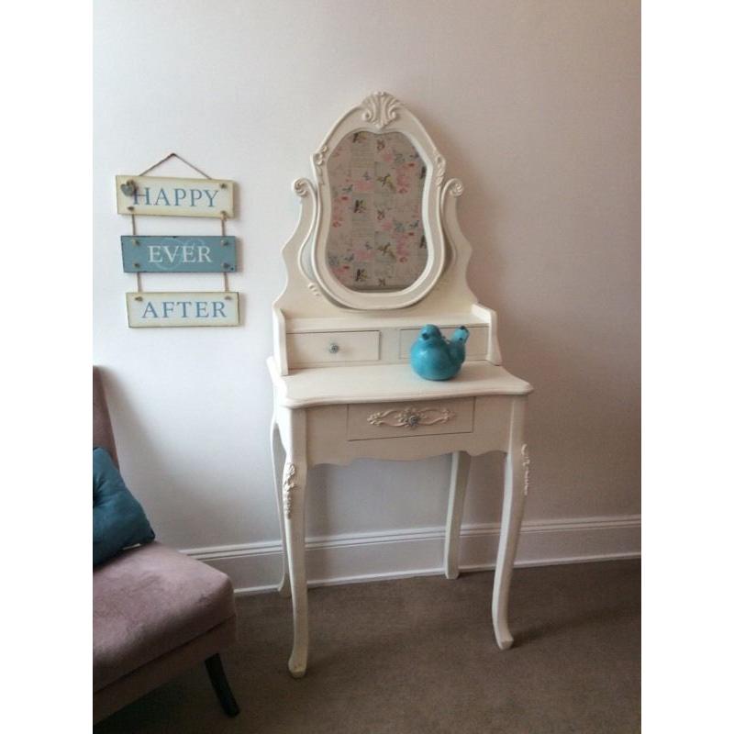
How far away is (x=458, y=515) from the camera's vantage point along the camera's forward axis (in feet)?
7.04

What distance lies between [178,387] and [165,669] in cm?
81

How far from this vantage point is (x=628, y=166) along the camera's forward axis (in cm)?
204

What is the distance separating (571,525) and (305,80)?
1.76 meters

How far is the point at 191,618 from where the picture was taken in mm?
1423

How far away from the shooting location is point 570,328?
213cm

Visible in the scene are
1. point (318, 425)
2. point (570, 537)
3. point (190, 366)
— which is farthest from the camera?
point (570, 537)

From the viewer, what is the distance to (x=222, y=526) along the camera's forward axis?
2061mm

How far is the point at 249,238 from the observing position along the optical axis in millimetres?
1849

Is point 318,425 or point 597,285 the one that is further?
point 597,285

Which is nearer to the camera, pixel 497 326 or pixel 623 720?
pixel 623 720

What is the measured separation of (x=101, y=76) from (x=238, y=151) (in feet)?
1.30

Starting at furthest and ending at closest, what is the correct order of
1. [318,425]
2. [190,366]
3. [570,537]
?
[570,537]
[190,366]
[318,425]

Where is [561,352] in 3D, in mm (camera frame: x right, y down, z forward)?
(669, -49, 2148)

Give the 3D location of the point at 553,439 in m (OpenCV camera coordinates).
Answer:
(0.66, 0.26, 2.22)

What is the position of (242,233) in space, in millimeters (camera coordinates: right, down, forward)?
(-366, -393, 1843)

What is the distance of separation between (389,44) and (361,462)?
1284mm

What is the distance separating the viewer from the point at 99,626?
1316 millimetres

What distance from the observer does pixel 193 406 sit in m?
1.94

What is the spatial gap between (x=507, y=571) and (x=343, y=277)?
99 centimetres

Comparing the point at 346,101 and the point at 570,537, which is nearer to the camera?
the point at 346,101

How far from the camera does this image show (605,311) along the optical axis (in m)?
2.14

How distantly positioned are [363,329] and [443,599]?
96 cm
